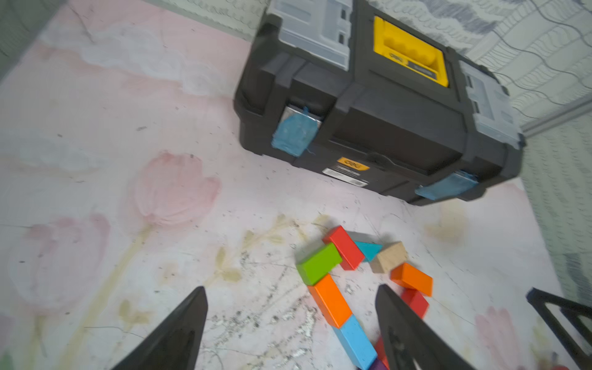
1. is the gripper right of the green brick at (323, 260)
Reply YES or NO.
NO
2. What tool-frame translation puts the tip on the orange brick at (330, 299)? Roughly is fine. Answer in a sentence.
In the tool frame, the orange brick at (330, 299) is offset from the fingertips by 2 in to the right, 7 in down and 5 in forward.
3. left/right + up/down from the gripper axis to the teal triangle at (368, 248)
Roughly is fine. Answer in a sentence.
Aligning the claw with the teal triangle at (368, 248) in gripper coordinates takes 5 in to the right and 6 in down.
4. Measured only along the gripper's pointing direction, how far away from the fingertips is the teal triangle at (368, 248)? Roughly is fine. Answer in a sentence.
The along-axis distance from the fingertips to the teal triangle at (368, 248) works out to 7 in.
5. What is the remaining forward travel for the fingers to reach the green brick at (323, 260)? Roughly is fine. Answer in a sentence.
Measured along the approach axis, the fingertips are short of the green brick at (323, 260) by 6 in.
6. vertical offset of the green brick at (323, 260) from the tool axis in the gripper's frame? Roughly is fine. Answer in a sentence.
In the tool frame, the vertical correction needed to align with the green brick at (323, 260) is 6 in down.
